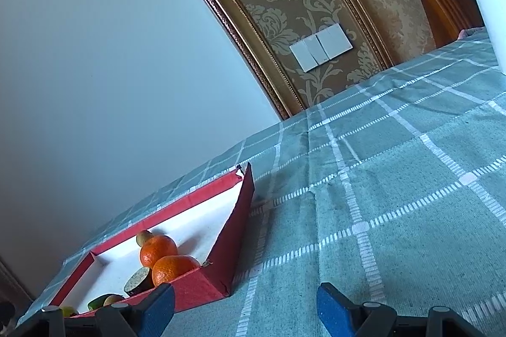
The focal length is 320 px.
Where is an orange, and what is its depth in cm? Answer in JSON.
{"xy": [168, 268], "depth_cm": 25.4}
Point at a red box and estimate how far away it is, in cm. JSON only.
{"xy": [215, 212], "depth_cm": 40.0}
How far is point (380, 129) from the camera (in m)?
0.346
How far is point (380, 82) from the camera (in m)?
0.514
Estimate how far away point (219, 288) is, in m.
0.239
